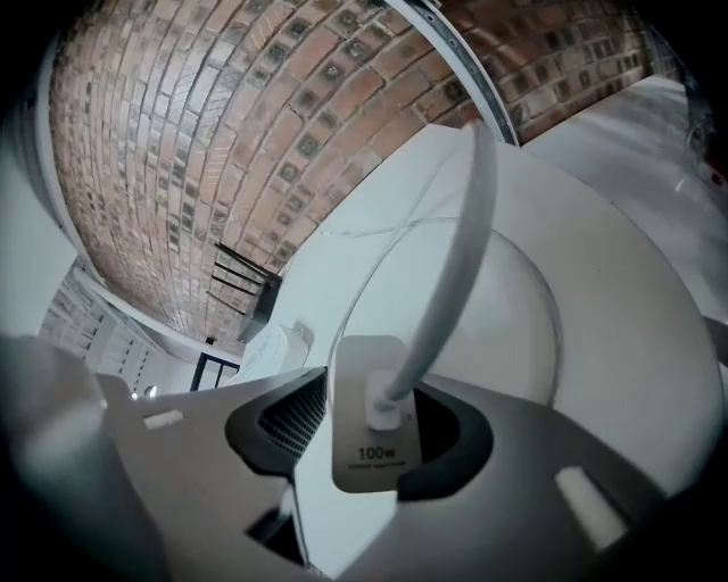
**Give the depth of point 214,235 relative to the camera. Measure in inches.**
About 18.5 in from the camera.

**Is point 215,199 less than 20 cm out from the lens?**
Nope.

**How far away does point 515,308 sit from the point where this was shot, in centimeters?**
I'd estimate 6.8 cm.

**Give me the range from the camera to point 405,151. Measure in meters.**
0.269 m, roughly.

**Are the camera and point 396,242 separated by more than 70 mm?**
Yep.

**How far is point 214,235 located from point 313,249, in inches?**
The distance is about 16.2 in.

